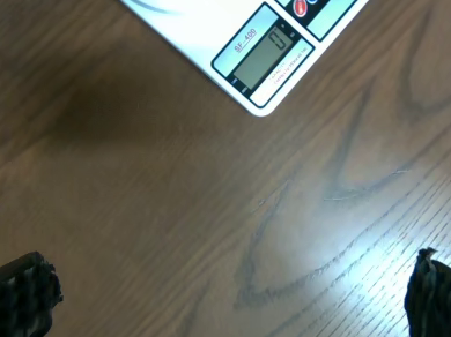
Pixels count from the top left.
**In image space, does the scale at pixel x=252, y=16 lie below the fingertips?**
no

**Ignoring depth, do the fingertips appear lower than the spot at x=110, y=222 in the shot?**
yes

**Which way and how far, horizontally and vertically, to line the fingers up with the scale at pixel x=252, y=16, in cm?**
right by 1.4, then up by 3.5

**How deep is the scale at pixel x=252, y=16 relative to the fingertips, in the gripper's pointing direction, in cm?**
24.2

